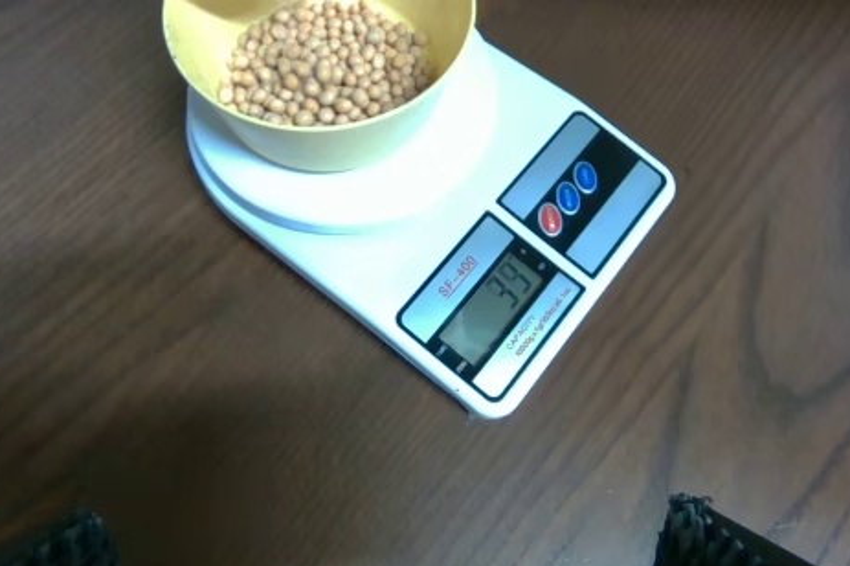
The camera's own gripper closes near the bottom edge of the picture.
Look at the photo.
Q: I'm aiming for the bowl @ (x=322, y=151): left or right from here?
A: left
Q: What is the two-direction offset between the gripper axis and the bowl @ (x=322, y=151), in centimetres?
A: left 2.5, then up 3.4
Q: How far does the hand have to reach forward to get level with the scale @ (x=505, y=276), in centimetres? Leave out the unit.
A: 17.1
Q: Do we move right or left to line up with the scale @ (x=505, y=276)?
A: right
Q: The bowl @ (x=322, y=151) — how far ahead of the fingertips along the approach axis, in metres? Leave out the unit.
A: 0.163
